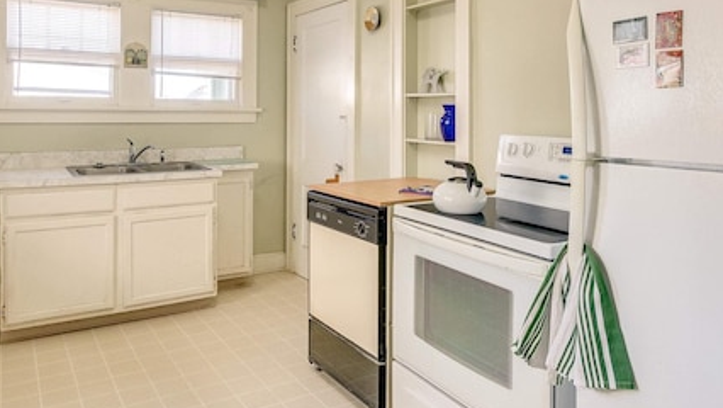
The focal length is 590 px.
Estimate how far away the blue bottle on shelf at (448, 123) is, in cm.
318.9
